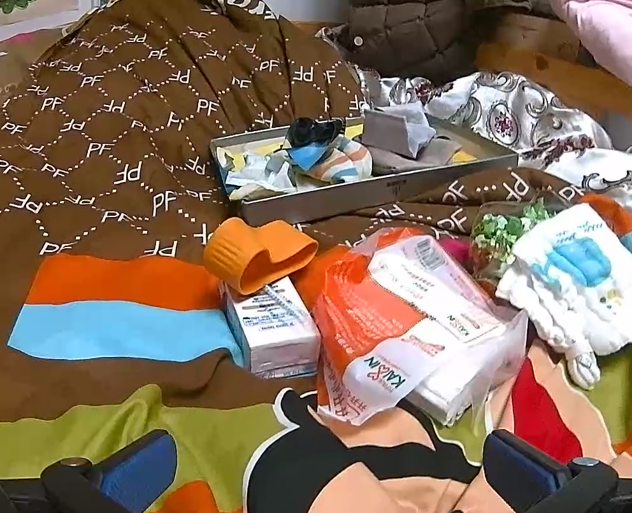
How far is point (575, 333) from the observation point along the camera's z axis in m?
0.299

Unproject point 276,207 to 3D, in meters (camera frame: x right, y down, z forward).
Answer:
(-0.039, -0.049, 0.479)

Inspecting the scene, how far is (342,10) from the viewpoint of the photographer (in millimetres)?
1215

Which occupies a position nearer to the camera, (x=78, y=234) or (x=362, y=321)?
(x=362, y=321)

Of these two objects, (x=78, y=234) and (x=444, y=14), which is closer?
(x=78, y=234)

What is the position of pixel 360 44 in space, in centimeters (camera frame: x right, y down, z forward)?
(9.2, -46.2, 96.3)

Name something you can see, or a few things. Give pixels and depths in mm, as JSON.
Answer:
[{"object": "metal tray", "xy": [382, 186], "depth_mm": 508}]

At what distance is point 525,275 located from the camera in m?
0.325

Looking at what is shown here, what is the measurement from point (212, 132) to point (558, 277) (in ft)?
1.705

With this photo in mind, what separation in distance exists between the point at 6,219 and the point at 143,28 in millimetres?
522

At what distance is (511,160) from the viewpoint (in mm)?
550

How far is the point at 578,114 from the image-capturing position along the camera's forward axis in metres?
0.619

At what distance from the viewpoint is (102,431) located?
0.684ft

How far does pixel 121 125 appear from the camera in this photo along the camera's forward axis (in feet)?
1.913

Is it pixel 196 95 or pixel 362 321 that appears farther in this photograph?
pixel 196 95

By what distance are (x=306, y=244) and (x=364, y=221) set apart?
126 millimetres

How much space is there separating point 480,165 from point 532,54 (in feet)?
1.218

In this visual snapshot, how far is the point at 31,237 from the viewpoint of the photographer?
1.247ft
